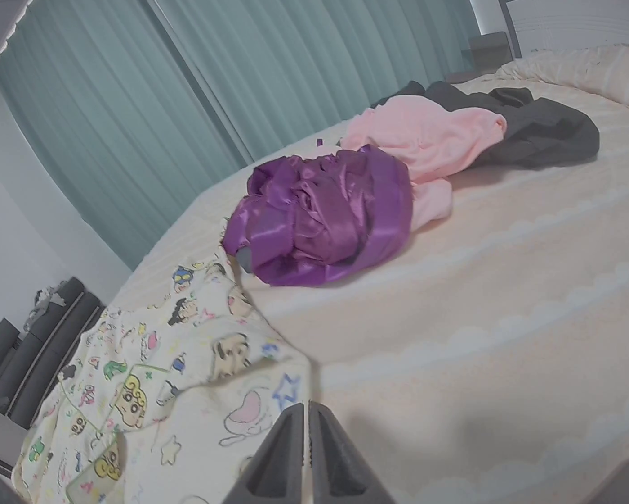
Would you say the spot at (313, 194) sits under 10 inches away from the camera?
Yes.

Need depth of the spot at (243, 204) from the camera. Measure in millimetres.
298 millimetres.

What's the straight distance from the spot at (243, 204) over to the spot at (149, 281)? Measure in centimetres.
34.3 centimetres.

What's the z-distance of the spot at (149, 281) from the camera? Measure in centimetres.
45.0 centimetres.

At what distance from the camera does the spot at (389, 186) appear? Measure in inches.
8.0 inches.

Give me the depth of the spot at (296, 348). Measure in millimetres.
155 millimetres.

